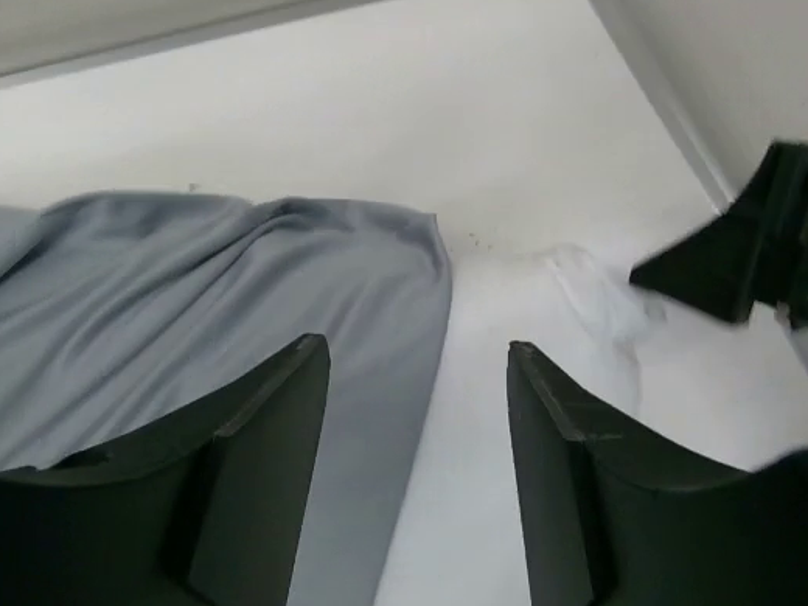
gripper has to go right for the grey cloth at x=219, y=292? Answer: nope
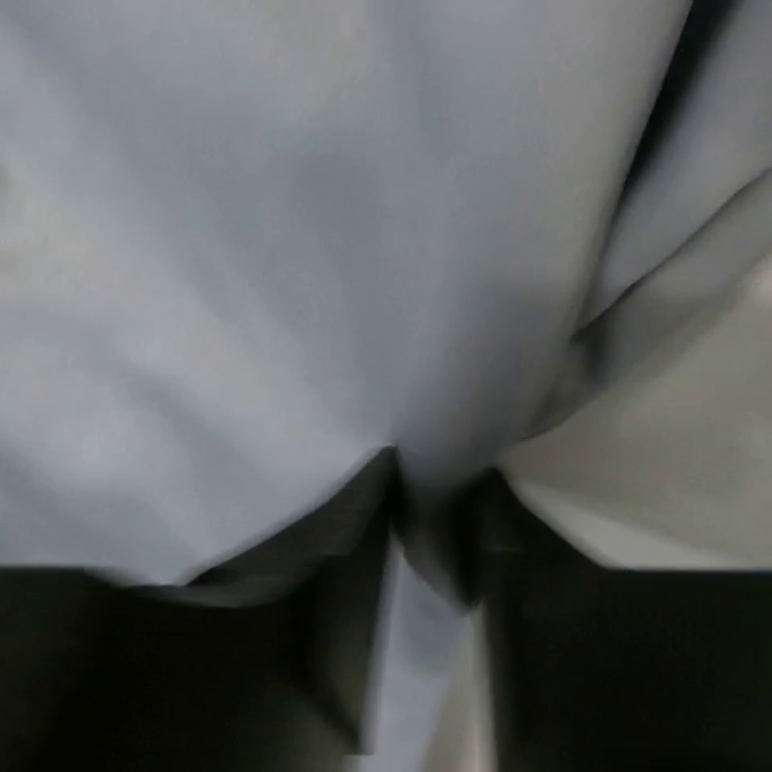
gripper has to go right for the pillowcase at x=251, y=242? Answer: nope
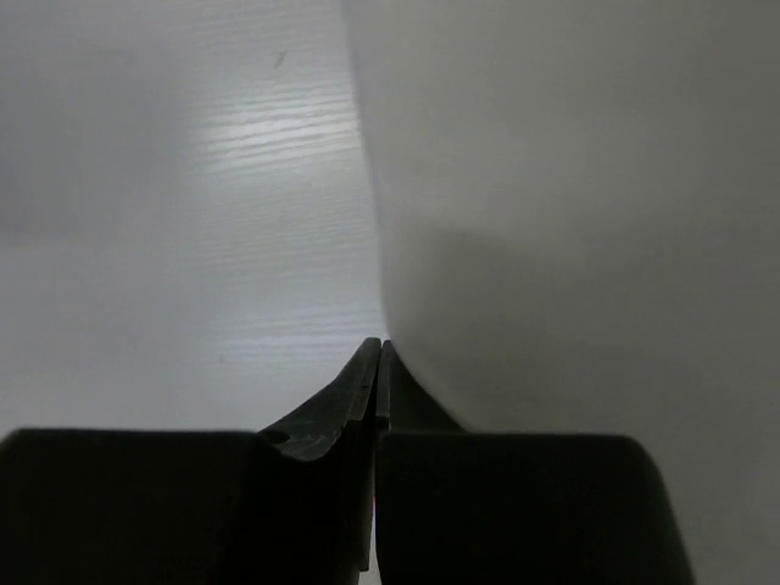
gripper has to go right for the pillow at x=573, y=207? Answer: yep
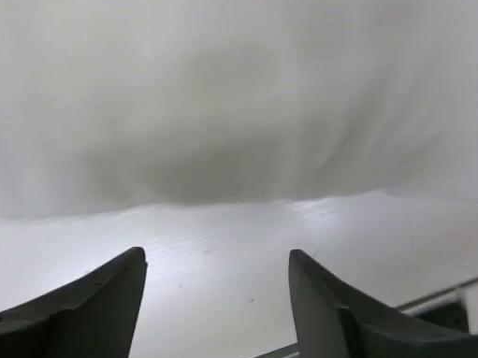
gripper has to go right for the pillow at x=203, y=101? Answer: nope
